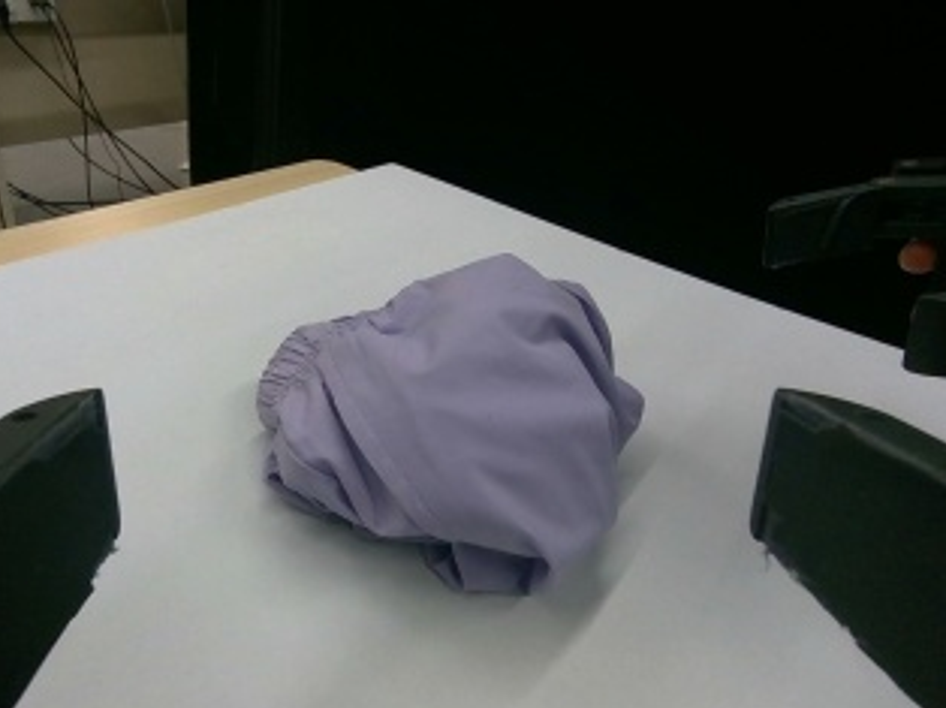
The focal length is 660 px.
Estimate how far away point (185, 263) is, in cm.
45.0
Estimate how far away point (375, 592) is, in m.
0.249
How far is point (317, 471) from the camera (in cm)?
23.4
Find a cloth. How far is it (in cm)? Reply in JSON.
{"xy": [465, 393], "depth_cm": 22.7}
